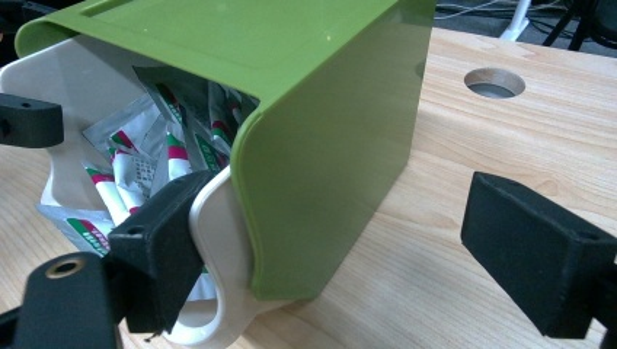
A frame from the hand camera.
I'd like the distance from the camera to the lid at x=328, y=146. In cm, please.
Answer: approx. 11 centimeters
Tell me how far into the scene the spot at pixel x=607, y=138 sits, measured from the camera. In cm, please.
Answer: approx. 23 centimeters
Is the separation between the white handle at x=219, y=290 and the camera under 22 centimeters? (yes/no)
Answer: yes
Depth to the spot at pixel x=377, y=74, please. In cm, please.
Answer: approx. 13 centimeters
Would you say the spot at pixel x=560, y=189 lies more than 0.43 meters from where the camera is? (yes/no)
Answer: no
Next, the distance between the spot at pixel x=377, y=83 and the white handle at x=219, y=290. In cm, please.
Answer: approx. 10 centimeters
